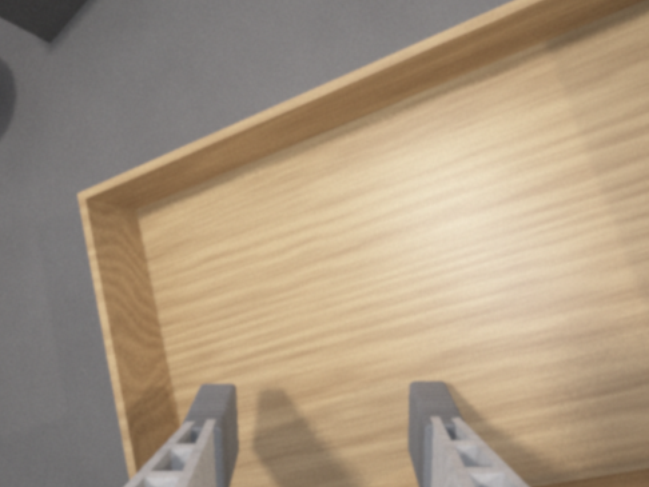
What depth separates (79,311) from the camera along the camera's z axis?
19.0 cm

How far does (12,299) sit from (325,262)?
0.410 ft

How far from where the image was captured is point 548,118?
137 mm

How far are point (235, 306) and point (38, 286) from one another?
0.275ft

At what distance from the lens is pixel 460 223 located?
143mm

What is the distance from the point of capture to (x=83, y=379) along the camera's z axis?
7.33 inches

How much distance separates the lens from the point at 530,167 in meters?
0.138

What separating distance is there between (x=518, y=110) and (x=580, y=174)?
0.073ft

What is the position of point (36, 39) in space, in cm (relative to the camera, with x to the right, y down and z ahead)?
(-11.0, -7.8, 20.9)

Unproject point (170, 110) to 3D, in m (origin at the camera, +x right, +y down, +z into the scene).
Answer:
(-0.052, -0.045, 0.183)

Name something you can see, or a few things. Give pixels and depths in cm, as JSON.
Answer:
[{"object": "tray", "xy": [414, 260], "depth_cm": 14.6}]

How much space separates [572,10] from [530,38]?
1.1 cm

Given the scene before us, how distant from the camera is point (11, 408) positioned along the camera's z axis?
0.197 metres

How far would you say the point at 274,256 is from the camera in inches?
6.34

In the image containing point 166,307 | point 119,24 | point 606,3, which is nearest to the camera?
point 606,3

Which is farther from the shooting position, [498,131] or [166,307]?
[166,307]

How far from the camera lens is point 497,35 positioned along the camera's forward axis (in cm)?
12.9

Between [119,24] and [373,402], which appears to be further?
[119,24]
